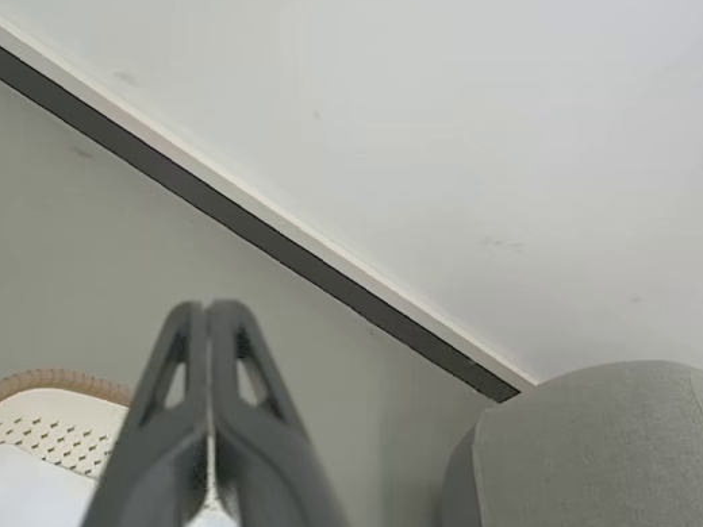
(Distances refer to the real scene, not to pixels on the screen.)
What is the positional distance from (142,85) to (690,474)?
0.643 meters

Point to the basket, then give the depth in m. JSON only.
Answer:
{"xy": [31, 427], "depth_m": 0.416}

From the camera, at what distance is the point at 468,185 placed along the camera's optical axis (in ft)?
2.698

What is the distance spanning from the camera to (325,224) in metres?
0.856

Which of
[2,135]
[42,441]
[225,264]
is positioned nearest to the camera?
[42,441]

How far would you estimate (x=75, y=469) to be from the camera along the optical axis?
0.466 m

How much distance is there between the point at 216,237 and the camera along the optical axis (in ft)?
2.731

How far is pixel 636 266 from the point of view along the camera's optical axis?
90.3 cm

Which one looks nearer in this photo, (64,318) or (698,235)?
(64,318)

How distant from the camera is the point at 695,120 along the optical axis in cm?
77.3

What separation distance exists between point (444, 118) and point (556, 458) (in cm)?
36.7

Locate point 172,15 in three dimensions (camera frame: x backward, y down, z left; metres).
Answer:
(-0.673, -0.263, 0.186)

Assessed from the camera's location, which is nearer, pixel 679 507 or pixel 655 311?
pixel 679 507

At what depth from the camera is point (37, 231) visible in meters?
0.628

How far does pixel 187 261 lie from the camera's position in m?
0.768

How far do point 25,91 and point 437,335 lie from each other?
2.098 ft

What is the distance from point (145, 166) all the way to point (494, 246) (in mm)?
447

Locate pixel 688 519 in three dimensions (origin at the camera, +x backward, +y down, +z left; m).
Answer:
(-0.580, 0.202, -0.260)
